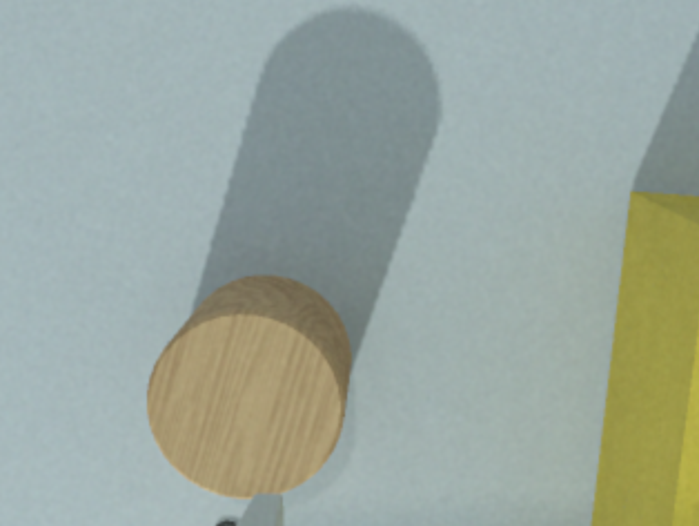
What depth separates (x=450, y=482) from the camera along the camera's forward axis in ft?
0.728

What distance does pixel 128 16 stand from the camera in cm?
20.6

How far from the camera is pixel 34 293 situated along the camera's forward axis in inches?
8.56

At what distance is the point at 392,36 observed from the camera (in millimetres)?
204

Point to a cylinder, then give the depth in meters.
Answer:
(252, 388), 0.185 meters

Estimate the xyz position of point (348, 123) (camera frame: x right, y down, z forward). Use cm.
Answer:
(0.0, -2.9, 20.8)

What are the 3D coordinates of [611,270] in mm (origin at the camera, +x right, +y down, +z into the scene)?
(56, 2, 211)

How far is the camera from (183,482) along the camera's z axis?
22.4 cm

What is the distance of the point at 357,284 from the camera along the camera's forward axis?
0.214 m

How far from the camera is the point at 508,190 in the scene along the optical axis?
0.209 m

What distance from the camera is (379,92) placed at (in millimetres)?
206
